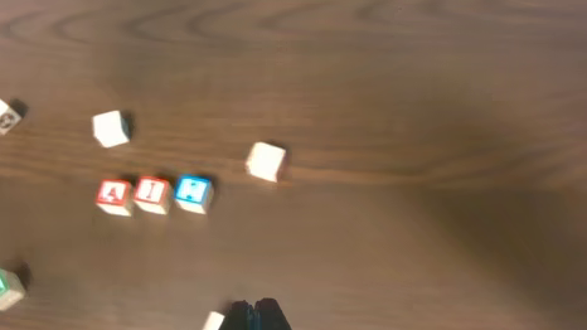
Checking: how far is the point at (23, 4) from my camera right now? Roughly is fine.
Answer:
0.59 m
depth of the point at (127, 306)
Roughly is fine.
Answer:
0.40 m
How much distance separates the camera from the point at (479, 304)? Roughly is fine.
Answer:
0.41 m
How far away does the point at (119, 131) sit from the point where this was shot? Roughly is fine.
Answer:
0.46 m
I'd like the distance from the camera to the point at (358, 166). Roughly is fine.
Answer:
0.48 m
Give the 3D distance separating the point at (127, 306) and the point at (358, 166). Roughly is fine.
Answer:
0.29 m
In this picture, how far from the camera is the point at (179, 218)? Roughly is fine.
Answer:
0.45 m
